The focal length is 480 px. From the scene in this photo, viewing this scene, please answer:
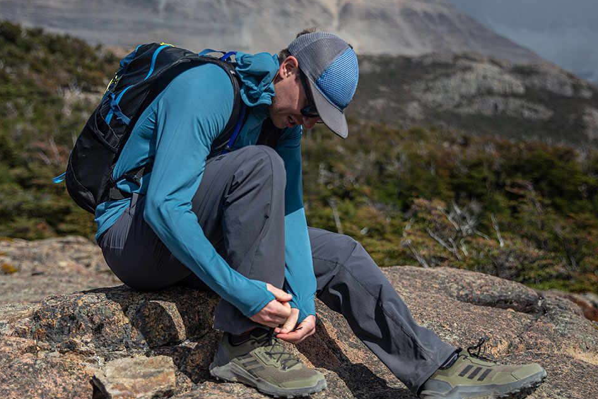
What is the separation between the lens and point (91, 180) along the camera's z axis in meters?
1.97

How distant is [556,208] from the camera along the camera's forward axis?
11.5 m

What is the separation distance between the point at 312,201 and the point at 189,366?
32.5 feet

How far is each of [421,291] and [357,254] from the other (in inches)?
52.5

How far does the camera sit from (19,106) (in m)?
19.7

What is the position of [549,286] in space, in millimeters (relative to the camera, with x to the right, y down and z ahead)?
(3157, 1098, 6092)

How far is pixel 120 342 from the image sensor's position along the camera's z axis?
6.87 feet

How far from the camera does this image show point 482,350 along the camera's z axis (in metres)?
2.61

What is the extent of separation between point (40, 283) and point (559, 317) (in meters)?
4.47

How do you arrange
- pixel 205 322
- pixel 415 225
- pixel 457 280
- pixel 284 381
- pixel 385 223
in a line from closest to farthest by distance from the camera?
1. pixel 284 381
2. pixel 205 322
3. pixel 457 280
4. pixel 415 225
5. pixel 385 223

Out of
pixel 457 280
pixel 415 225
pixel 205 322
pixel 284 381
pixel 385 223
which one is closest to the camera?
pixel 284 381

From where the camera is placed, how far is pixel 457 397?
1.76 meters

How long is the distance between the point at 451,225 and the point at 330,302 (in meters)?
5.71

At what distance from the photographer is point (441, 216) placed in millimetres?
7845

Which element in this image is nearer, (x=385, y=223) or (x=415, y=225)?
(x=415, y=225)

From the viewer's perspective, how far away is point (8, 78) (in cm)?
2174

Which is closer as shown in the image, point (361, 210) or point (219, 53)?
point (219, 53)

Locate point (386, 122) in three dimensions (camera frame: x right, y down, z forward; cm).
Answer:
(1165, -1017, 6345)

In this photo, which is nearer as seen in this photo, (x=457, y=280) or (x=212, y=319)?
(x=212, y=319)

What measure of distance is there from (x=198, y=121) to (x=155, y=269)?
67 cm

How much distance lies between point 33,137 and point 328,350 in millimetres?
17446

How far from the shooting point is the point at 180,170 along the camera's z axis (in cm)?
161

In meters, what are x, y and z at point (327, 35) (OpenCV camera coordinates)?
(0.11, -0.64, 1.87)
